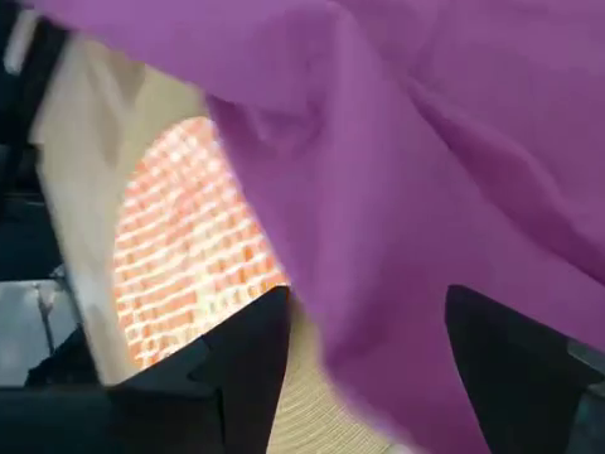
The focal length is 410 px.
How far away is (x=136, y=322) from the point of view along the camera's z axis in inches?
13.99

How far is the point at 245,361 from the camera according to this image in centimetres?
6.7

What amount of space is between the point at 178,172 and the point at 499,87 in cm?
24.7

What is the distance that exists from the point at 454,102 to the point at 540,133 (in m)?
0.04

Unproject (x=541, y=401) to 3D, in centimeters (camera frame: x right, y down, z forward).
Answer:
(3.9, 2.9, 6.4)

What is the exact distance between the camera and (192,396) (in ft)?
0.16

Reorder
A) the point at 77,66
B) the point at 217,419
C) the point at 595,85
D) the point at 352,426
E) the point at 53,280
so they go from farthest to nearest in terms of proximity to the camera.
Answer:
the point at 53,280
the point at 77,66
the point at 352,426
the point at 595,85
the point at 217,419

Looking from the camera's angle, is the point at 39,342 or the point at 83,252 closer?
the point at 83,252

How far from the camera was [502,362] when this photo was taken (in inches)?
2.96

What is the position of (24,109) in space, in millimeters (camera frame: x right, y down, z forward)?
(-384, -163, 587)

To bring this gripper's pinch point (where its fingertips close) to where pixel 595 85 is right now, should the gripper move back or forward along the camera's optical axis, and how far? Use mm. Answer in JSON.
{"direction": "forward", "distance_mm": 57}

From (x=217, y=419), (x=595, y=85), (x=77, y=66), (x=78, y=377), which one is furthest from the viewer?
(x=77, y=66)

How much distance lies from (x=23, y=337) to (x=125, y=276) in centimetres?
281.5

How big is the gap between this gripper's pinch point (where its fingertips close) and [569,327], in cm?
10.3

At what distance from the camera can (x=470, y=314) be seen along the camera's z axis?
0.09 metres

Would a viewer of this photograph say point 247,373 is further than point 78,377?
No

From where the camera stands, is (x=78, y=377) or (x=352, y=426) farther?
(x=78, y=377)

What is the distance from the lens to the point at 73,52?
52.3cm

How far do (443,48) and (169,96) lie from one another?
0.25m

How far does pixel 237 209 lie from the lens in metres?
0.29

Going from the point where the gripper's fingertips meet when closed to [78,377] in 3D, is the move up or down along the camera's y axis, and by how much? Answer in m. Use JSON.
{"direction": "down", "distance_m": 0.137}

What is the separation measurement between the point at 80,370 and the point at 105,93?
0.30m

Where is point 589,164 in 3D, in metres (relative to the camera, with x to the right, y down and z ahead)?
(0.122, -0.027, 0.165)

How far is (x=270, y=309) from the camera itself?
0.09 meters

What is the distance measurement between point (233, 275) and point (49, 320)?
2.54 m

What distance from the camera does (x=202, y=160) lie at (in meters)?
0.32

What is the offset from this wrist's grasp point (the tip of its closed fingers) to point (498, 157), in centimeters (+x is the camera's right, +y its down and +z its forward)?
(7.1, -5.1, 7.1)
